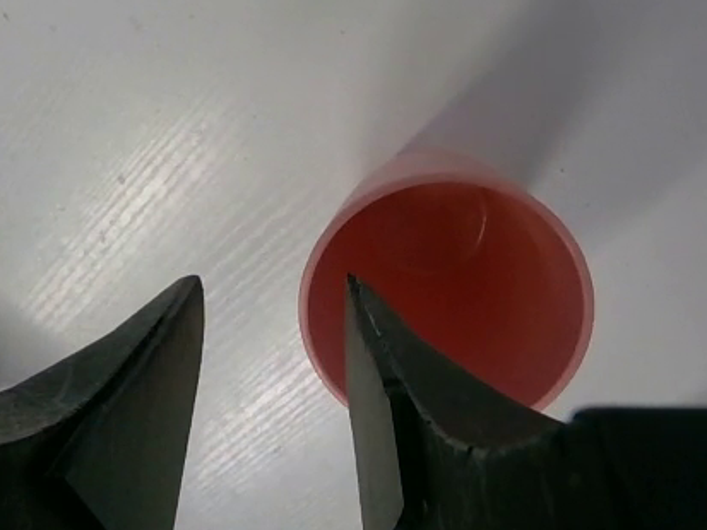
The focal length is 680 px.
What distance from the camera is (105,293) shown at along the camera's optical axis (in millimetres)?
308

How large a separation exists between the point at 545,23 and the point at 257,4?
11.3 cm

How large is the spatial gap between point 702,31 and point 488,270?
0.120 metres

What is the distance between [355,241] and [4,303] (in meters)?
0.174

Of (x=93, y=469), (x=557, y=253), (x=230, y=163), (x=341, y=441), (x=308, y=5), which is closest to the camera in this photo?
(x=93, y=469)

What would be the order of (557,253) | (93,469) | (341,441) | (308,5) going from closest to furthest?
1. (93,469)
2. (557,253)
3. (308,5)
4. (341,441)

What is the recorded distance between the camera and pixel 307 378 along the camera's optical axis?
0.315 meters

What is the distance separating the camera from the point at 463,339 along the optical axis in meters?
0.248

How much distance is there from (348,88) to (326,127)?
0.061 feet

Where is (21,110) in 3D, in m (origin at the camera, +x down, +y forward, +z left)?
(-0.068, 0.282, 0.147)

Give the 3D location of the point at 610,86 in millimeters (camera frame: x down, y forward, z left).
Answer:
(-69, 264, -99)

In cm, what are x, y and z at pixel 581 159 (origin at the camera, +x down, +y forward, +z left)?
(-4.2, 27.4, -9.0)

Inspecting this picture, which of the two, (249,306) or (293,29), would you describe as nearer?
(293,29)

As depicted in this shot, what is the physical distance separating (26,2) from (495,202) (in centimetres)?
21.4

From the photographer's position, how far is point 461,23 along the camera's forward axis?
0.260 m

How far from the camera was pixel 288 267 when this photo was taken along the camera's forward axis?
29.7cm

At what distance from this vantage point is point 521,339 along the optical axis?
0.725 ft

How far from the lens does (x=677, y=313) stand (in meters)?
0.293

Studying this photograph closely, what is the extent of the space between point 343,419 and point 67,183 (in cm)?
16.7

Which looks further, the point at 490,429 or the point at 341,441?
the point at 341,441

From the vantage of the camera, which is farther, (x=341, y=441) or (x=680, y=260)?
(x=341, y=441)

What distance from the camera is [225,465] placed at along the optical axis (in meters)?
0.333

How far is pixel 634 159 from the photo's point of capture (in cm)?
27.3
